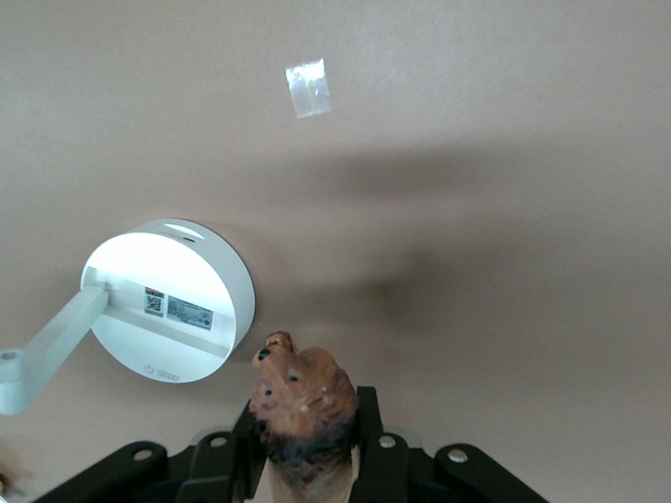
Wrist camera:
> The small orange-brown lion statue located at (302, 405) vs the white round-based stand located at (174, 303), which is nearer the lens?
The small orange-brown lion statue.
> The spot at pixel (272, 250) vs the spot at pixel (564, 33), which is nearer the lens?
The spot at pixel (564, 33).
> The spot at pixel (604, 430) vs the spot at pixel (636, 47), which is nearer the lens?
The spot at pixel (636, 47).
